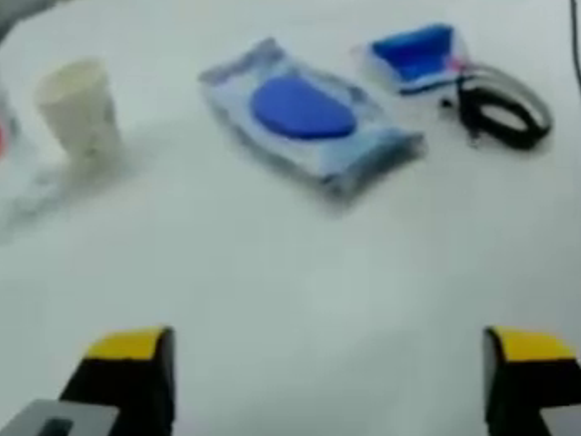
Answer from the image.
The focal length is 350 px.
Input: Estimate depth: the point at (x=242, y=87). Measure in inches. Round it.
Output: It's about 13 inches away.
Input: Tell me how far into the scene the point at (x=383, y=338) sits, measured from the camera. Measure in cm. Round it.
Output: Approximately 19 centimeters.
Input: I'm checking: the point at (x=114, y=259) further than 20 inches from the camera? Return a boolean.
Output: False
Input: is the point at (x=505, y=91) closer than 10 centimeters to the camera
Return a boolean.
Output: False
